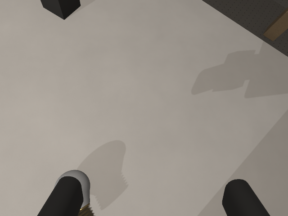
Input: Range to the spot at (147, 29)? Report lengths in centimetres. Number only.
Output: 27.9
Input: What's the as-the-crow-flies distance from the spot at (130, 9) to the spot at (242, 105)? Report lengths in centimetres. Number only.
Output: 22.6
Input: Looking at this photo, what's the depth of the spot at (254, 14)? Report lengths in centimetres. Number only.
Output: 136.4
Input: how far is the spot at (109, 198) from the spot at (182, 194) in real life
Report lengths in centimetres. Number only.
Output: 8.0
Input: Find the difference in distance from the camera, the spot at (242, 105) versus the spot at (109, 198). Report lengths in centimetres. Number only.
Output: 6.8
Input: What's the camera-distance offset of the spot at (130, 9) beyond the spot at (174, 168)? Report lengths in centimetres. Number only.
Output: 8.0
